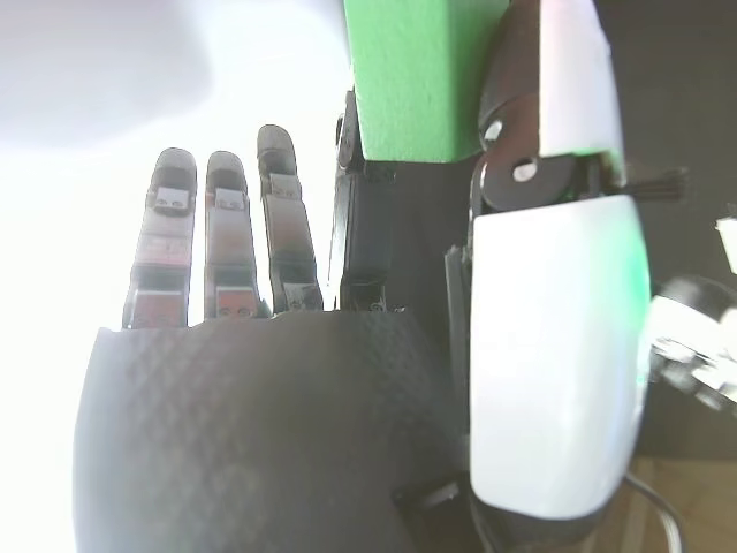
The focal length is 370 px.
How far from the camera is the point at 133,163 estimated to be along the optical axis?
335 millimetres

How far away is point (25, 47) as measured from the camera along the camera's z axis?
0.26m

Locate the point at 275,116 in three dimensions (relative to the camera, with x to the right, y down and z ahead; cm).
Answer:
(-11.5, -21.8, 44.0)

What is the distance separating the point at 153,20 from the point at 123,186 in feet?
0.51

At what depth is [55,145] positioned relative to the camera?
287 mm

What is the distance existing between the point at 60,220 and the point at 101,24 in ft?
0.56

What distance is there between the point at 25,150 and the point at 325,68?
1.146ft

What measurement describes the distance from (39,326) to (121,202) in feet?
0.43

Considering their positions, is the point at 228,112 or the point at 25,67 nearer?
the point at 25,67

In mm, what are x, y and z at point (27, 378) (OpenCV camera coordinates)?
(-301, 71, 304)

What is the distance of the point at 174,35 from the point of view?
0.34 metres

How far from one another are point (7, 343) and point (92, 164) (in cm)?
16.9

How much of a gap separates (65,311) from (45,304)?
16 millimetres

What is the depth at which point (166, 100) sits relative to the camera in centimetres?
34.4

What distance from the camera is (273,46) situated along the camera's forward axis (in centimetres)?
41.7

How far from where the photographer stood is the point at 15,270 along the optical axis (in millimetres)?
284

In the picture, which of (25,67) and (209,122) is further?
(209,122)

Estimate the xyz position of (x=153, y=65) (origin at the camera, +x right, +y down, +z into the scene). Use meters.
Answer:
(-0.203, -0.217, 0.329)

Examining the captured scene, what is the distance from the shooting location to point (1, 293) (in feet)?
0.92

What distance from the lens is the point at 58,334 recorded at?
1.037 feet
